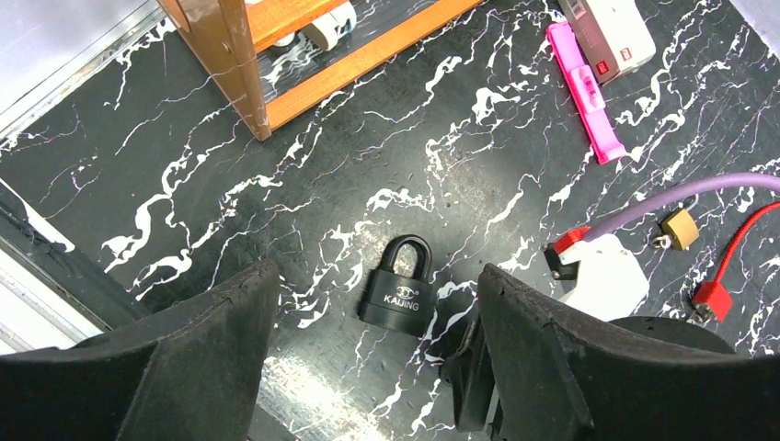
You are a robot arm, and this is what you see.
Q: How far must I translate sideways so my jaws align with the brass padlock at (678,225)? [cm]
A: Roughly 33 cm to the right.
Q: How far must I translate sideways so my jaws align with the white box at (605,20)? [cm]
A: Roughly 23 cm to the right.
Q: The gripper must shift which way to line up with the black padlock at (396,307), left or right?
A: Right, I think.
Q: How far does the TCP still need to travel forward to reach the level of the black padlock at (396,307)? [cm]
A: That'd be 8 cm.
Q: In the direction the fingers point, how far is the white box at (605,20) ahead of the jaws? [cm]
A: 34 cm more.
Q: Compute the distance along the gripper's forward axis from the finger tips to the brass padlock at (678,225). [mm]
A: 192 mm from the fingertips.
